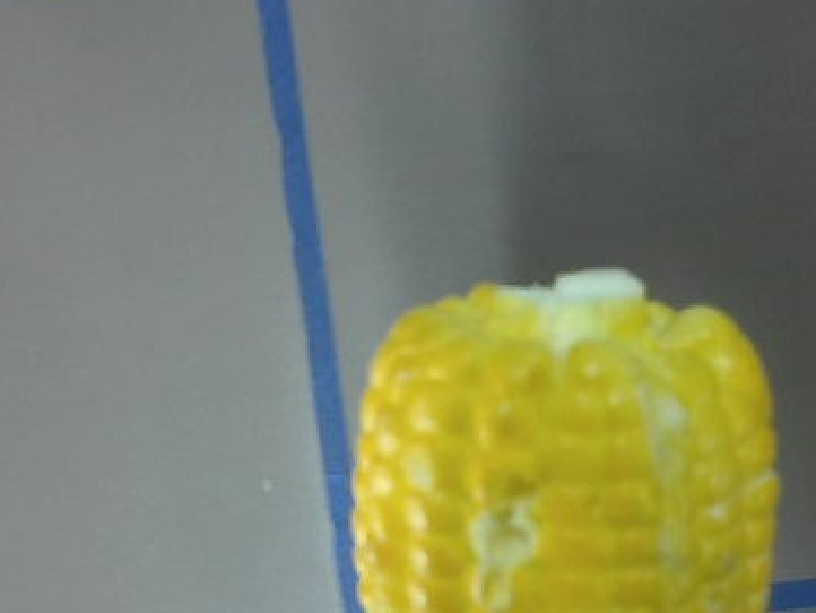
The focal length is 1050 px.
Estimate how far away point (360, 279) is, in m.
0.353
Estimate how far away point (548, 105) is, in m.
0.342
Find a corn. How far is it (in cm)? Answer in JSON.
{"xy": [568, 482], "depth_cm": 10.3}
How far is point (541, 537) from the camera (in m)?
0.104
